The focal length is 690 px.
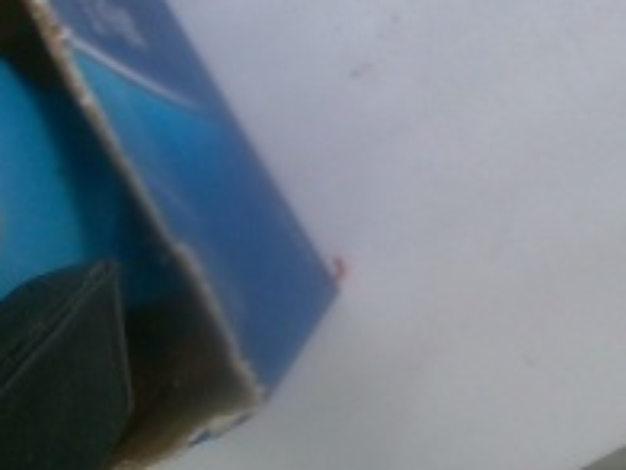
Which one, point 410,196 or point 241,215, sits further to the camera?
point 410,196

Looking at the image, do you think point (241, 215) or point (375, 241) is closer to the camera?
point (241, 215)

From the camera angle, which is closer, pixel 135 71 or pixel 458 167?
pixel 135 71

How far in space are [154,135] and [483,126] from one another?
0.17m

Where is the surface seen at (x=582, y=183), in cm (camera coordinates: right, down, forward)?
(12.6, -2.4, 31.5)

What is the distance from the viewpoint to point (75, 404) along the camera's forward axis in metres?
0.08

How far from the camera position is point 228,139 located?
0.974ft

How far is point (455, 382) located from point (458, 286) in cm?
4.7

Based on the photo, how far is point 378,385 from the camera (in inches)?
13.33

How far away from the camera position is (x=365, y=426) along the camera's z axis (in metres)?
0.34

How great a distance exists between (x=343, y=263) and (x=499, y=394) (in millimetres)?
99

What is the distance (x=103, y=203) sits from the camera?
191 millimetres

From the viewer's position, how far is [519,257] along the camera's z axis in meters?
0.32

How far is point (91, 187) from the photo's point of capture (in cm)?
18.9

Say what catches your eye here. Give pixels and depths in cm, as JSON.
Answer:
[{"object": "blue bottle", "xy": [23, 158], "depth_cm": 17.8}]

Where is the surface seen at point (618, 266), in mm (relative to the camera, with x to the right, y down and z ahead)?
(143, 15, 317)

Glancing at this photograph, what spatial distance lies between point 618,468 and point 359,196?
305 mm

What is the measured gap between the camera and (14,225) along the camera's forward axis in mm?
171
